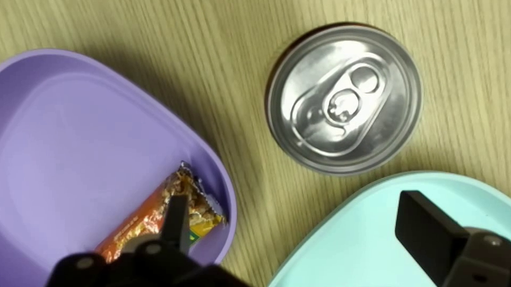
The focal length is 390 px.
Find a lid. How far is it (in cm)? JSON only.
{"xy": [345, 88], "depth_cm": 13.8}
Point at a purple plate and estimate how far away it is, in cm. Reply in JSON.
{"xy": [67, 145], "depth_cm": 26.8}
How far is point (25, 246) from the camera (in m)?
0.296
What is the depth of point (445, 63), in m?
0.226
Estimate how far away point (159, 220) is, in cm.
24.7
